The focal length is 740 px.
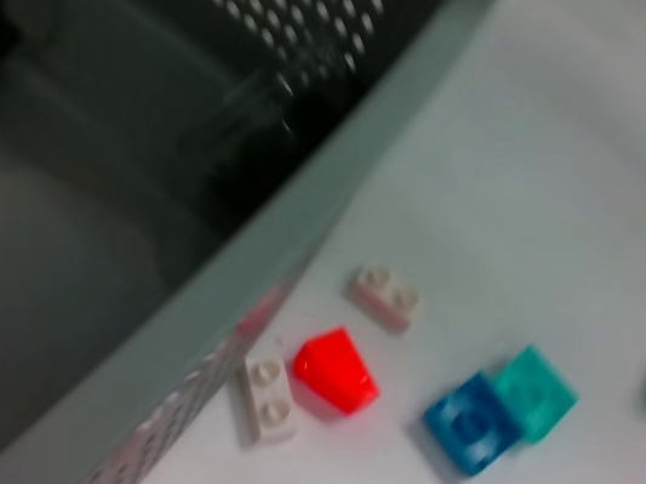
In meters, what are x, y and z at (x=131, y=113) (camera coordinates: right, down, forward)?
(-0.086, -0.058, 0.336)

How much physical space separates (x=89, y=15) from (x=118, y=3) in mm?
17

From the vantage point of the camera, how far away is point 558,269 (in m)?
0.378

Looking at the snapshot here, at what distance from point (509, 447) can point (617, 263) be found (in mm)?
143

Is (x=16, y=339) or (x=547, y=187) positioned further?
(x=547, y=187)

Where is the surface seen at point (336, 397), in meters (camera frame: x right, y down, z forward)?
(0.005, 0.062, 0.292)

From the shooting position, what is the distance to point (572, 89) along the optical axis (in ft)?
1.508

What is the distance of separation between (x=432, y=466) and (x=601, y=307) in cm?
13.6

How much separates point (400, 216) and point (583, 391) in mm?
118

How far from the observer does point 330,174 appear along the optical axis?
0.147 m

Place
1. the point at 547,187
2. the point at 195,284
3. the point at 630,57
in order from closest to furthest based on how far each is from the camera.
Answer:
the point at 195,284 < the point at 547,187 < the point at 630,57

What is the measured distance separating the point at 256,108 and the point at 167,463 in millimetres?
135

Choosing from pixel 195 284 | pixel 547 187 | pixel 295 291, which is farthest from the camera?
pixel 547 187

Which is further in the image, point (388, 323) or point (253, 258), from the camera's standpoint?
point (388, 323)

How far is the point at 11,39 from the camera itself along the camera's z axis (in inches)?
11.72

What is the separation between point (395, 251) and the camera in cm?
35.0

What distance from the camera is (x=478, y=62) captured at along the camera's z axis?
443 millimetres

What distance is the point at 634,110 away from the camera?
0.468m

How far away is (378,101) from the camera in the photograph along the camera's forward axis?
162mm

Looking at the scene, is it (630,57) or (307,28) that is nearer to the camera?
(307,28)

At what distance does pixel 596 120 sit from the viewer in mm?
451

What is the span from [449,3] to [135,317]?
0.168 m

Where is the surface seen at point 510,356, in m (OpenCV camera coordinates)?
(0.087, 0.053, 0.341)
